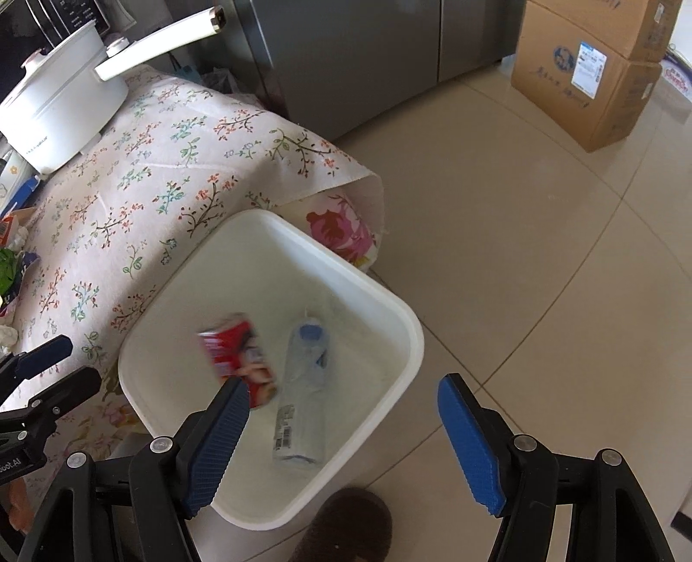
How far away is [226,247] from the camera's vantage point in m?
0.272

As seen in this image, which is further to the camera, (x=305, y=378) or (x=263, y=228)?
(x=305, y=378)

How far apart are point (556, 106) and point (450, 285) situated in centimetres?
65.2

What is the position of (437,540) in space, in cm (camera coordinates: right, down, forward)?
(14.1, 38.9, 34.6)

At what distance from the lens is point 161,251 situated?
21.9cm

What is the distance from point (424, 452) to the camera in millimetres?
403

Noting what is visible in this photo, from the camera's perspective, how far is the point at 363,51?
440 millimetres

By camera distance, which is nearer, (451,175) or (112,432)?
(112,432)

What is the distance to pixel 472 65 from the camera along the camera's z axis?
2.093ft

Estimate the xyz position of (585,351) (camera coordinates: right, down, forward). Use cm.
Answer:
(41.8, 10.8, 41.3)

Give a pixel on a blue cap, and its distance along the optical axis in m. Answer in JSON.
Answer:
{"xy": [311, 332], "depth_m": 0.402}

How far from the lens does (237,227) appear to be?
26.8 cm

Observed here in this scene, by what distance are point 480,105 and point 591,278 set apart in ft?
1.700

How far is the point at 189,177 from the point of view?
0.244 metres

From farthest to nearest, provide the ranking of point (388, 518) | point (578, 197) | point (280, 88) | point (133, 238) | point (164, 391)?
point (578, 197), point (280, 88), point (388, 518), point (164, 391), point (133, 238)

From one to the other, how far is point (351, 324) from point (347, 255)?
0.271 ft

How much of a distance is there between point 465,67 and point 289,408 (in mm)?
887

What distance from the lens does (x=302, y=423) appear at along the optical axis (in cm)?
33.1
